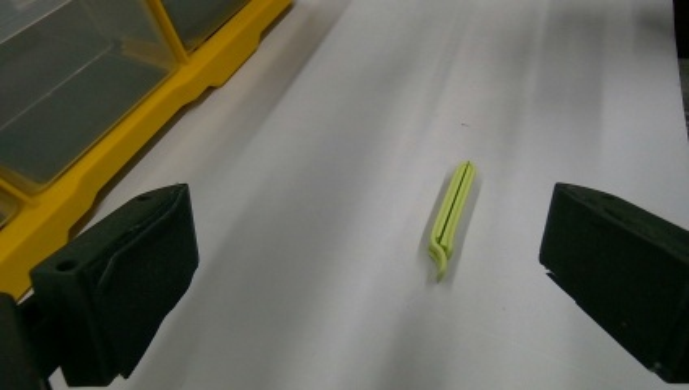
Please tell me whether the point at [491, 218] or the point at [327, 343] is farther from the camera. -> The point at [491, 218]
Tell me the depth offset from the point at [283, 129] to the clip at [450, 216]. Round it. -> -5 centimetres
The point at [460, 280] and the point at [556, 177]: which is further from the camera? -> The point at [556, 177]
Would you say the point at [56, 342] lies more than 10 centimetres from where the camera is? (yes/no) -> No
